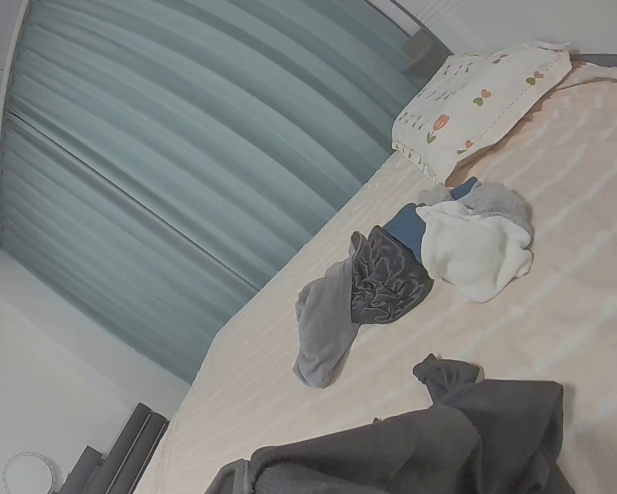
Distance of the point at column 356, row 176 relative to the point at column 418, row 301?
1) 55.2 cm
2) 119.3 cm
2
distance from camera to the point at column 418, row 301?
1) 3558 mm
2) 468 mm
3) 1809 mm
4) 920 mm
2
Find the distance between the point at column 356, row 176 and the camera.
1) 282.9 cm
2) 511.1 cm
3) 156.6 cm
3
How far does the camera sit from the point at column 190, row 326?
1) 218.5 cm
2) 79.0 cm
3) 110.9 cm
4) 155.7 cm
1
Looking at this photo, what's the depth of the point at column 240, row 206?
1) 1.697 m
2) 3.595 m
1
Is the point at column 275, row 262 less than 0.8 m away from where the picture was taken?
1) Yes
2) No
2
